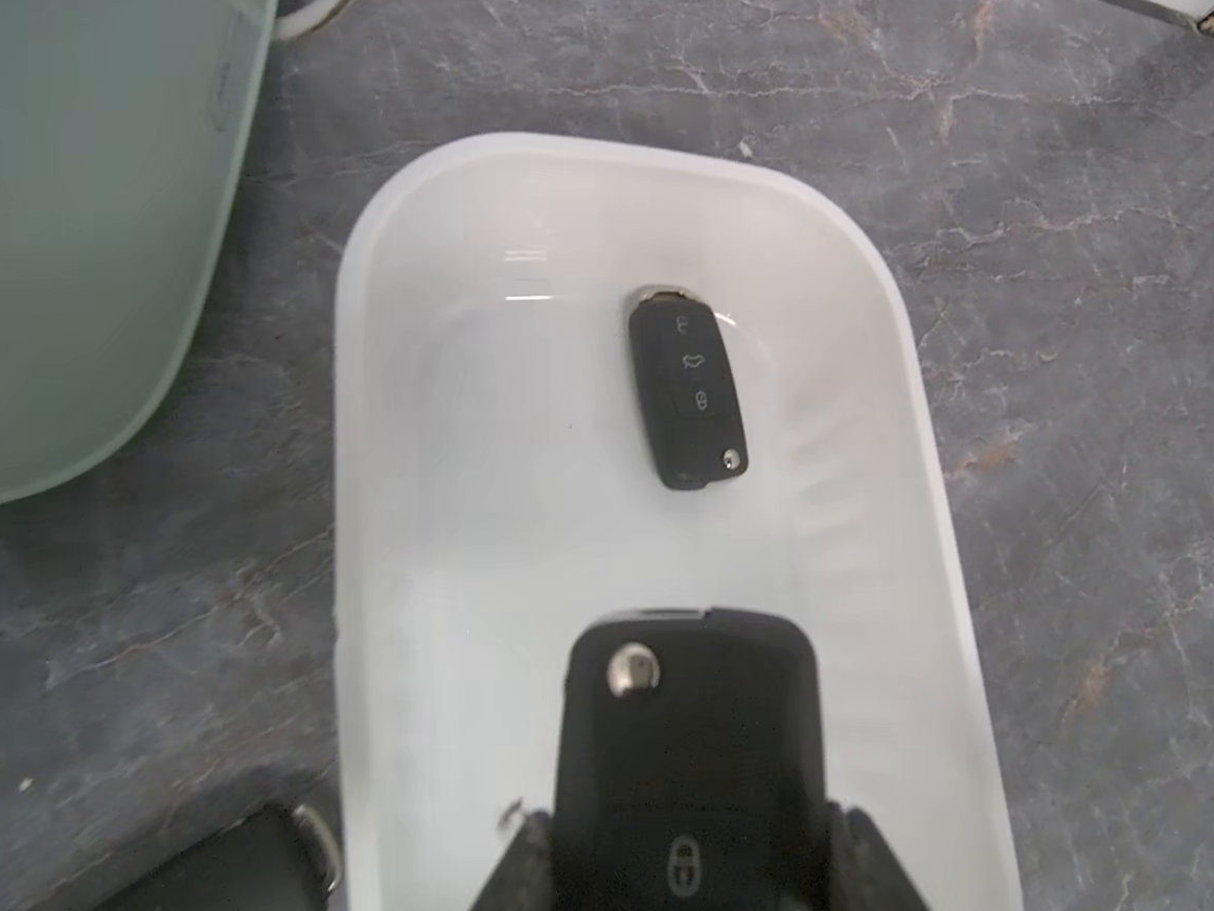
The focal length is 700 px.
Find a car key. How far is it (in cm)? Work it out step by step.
Position in the image: (687, 817)
Endpoints: (553, 836), (826, 836)
Span in the image = 826 - 553 = 273 px
Physical span ≈ 3.2 cm
Distance from the camera = focal length * physical span / span in the image = 700 * 3.2 / 273 = 8.2 cm
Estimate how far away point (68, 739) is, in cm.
17.3
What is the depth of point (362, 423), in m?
0.155
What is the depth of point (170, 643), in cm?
18.6
